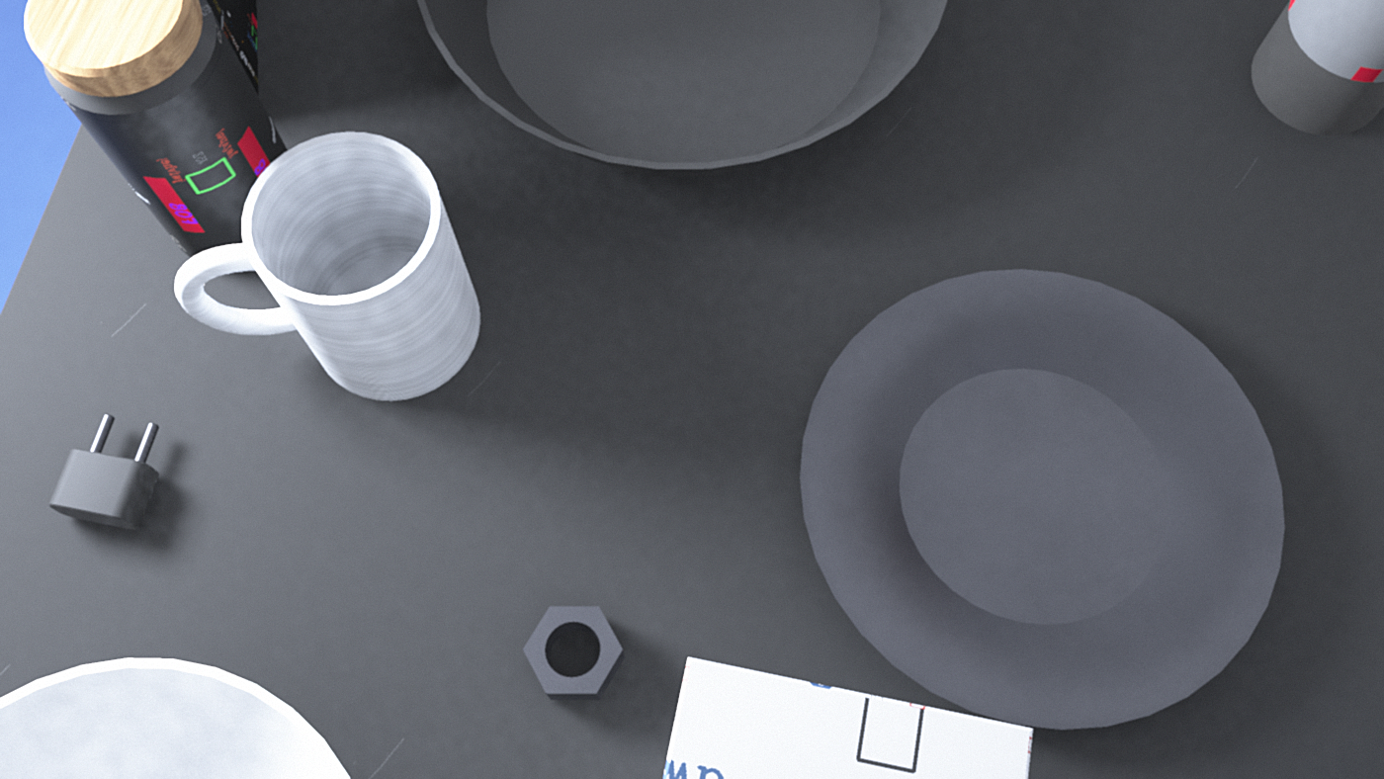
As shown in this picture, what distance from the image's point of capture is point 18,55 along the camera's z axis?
1.411 m

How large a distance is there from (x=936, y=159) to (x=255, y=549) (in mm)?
335

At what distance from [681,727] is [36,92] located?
53.99 inches

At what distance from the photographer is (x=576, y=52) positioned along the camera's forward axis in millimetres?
585

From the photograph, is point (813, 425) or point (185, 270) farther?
point (813, 425)

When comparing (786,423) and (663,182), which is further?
(663,182)

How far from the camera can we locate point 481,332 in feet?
1.756

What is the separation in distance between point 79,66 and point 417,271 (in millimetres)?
128

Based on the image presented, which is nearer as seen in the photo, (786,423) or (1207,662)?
(1207,662)

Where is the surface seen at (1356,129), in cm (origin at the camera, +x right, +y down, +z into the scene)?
(30.0, -11.8, 57.0)

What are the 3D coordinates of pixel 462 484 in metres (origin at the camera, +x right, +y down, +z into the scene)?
(-0.093, 0.039, 0.510)

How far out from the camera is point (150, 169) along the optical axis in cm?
46.8

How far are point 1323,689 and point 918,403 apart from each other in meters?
0.186

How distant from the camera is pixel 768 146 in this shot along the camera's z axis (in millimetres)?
565

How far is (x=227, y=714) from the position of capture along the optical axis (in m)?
0.445

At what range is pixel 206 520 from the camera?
0.504m

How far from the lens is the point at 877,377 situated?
1.685ft
